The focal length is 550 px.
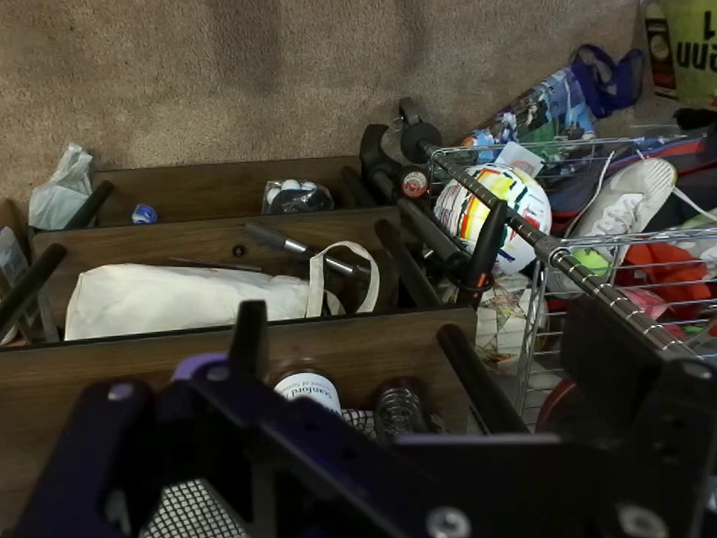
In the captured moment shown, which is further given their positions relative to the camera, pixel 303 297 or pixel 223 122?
pixel 223 122

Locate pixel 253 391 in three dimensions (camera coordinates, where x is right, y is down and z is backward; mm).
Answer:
(-21, 24, -107)

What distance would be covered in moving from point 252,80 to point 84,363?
27.01 inches

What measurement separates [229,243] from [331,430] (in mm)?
780

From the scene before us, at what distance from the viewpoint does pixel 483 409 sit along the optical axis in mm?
485

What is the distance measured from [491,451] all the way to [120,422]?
6.5 cm

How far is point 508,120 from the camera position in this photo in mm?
1199

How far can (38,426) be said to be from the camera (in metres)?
0.566

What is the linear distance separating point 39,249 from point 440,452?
2.720 feet

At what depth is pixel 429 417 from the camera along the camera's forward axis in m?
0.633

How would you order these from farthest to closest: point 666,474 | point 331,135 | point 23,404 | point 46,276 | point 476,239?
point 331,135 > point 476,239 > point 46,276 > point 23,404 > point 666,474

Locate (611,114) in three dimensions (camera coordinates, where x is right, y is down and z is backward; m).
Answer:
(0.556, -0.342, -1.263)

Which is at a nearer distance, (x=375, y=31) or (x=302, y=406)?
(x=302, y=406)

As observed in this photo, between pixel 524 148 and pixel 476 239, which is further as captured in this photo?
pixel 524 148

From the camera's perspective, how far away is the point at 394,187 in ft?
3.475

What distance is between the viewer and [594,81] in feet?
3.975

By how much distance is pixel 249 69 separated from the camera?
1.034 meters

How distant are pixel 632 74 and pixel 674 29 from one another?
0.358ft

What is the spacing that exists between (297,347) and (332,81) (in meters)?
0.673

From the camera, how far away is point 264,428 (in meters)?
0.090

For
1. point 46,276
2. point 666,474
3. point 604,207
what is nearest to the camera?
point 666,474

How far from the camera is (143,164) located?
3.529 ft

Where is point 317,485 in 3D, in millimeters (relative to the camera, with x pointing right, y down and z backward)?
(-6, 33, -82)
